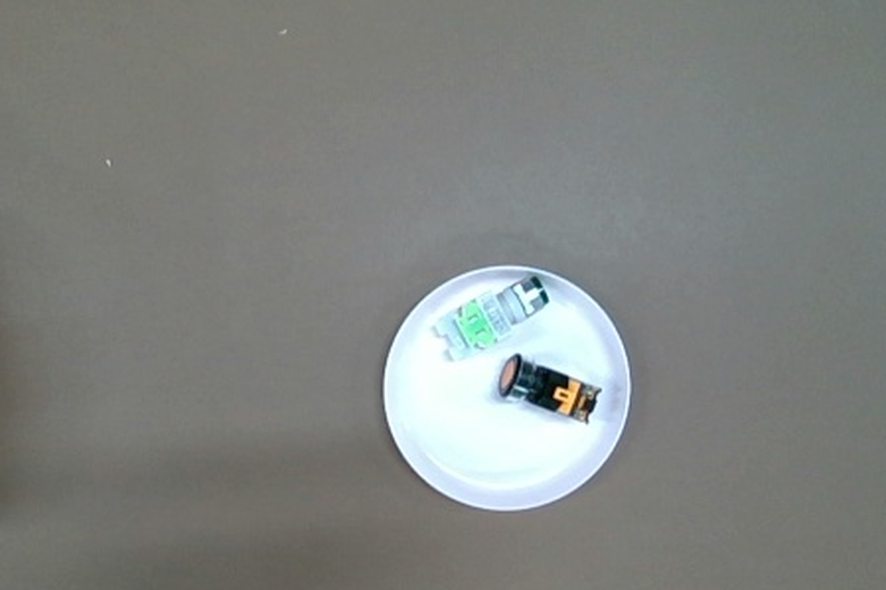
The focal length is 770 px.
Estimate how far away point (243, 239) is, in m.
0.589
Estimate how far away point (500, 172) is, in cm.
57.6
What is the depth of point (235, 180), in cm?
58.5
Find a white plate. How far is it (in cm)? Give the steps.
Position in the image: (494, 452)
Edges: (385, 388), (630, 388)
Size in pixels = 630 - 385 = 245 px
True size ≈ 18.4 cm
Distance from the camera = focal length × true size / size in pixels = 770 × 18.4 / 245 = 57.8 cm
